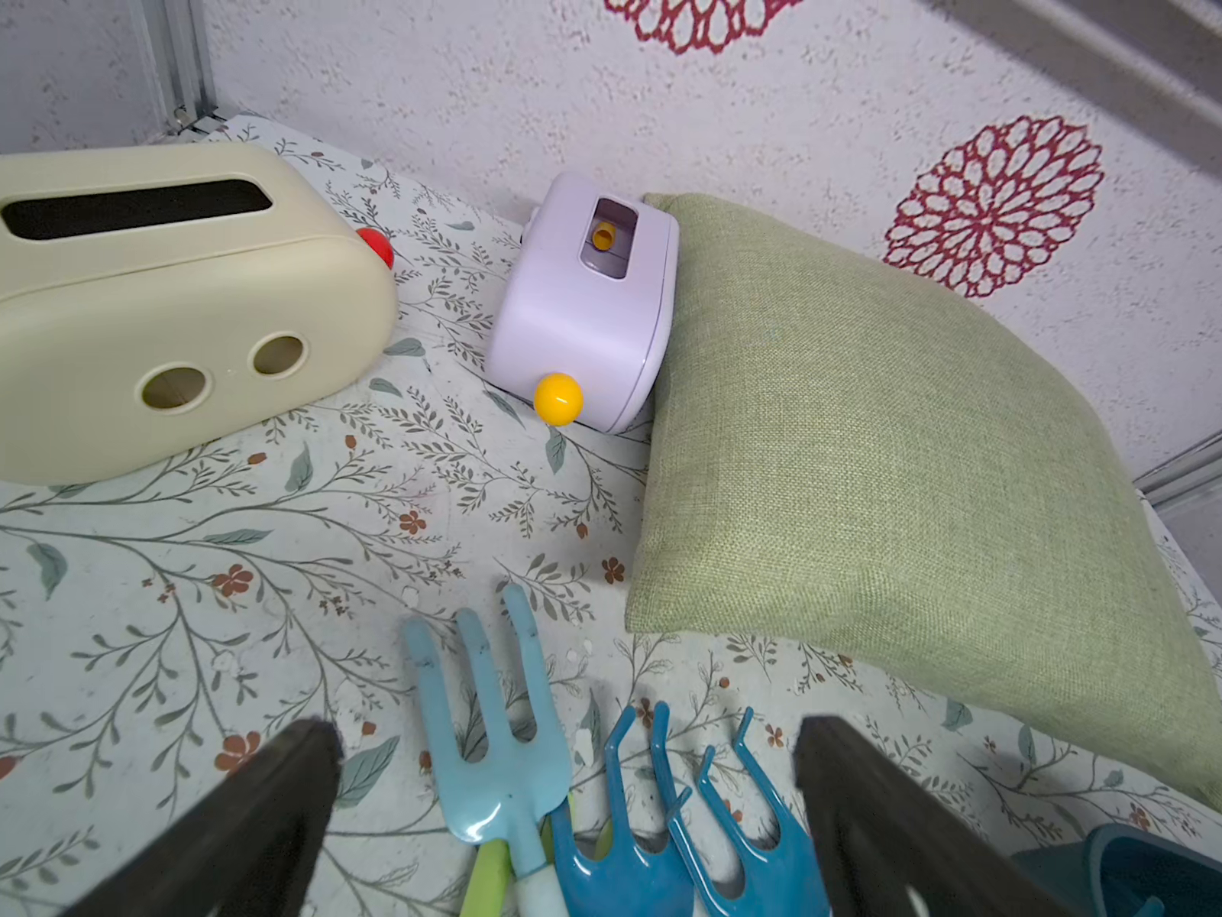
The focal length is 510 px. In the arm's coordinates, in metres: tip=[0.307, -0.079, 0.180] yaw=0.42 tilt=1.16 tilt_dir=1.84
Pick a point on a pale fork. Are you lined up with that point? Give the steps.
Pale fork: pixel (493, 762)
Where the gripper would land if lowered vertically: (452, 822)
Offset right in the picture ~ 0.014 m
Offset up in the picture ~ 0.021 m
Picture right, in the arm's axes = (cos(yaw), sin(yaw)) = (cos(0.42), sin(0.42)) = (0.913, 0.408)
Picture up, in the arm's axes = (-sin(yaw), cos(yaw)) = (-0.408, 0.913)
Move = offset right * picture right + offset up * picture up = 0.014 * (0.913, 0.408) + 0.021 * (-0.408, 0.913) = (0.004, 0.025) m
Target = tip + move = (0.307, -0.079) + (0.004, 0.025) = (0.311, -0.054) m
Length of the move = sqrt(0.004**2 + 0.025**2) = 0.025 m
Lined up (within 0.02 m)? 0.025 >= 0.02, so no
